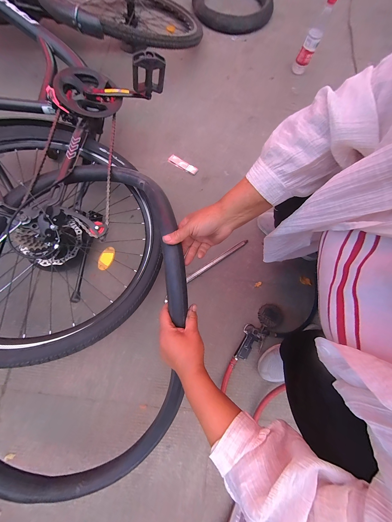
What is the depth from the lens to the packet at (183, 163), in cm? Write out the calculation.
Edges: (169, 157), (196, 173)
Real size parallel to the image plane ≈ 12.6 cm
Apparent size = √((196 − 169)² + (173 − 157)²) = 31 px
Focal length ≈ 190 px
Distance = focal length × real size ÷ apparent size = 190 × 12.6 ÷ 31 = 77.2 cm
